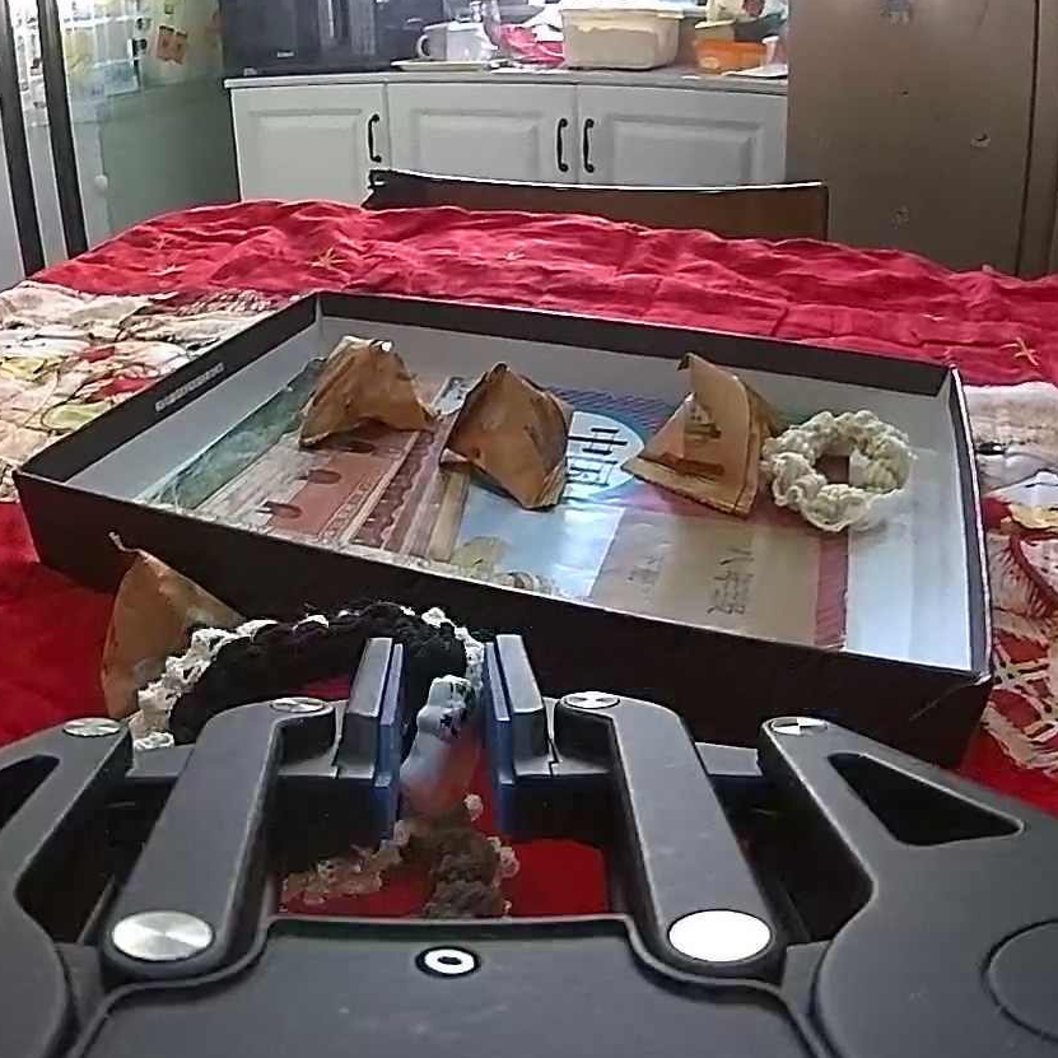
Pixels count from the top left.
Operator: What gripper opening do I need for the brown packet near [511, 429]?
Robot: ~4.7 cm
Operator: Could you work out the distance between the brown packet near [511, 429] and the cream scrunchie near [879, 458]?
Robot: ~14.5 cm
